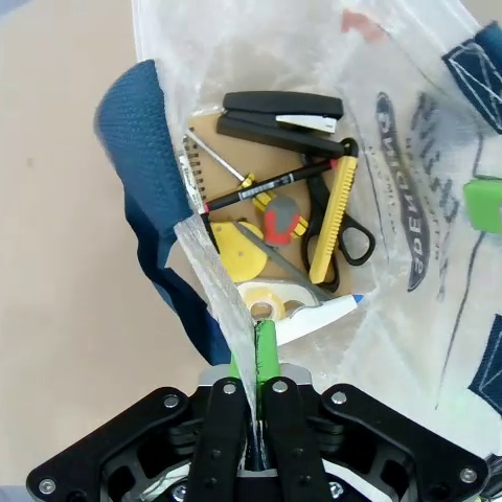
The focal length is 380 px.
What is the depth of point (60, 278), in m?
0.369
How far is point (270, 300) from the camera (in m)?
0.389
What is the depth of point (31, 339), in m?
0.376
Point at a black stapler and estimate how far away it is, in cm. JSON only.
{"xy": [268, 117], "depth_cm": 35.3}
